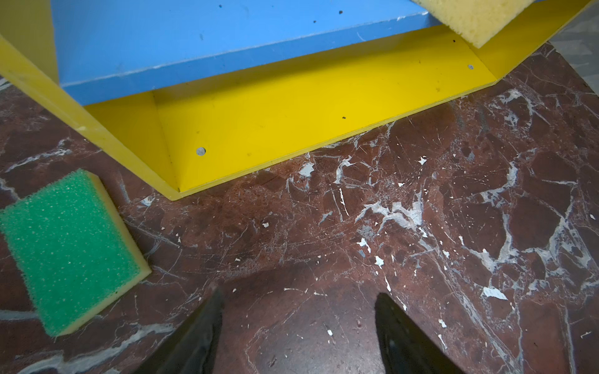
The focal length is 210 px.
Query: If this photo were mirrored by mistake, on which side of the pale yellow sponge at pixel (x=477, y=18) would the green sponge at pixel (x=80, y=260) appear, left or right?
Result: Right
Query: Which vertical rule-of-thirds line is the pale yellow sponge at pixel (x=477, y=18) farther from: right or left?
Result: Left
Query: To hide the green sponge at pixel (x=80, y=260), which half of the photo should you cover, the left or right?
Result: Left
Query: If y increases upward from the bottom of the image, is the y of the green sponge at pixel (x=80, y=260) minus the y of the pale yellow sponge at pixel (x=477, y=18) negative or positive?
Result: Negative
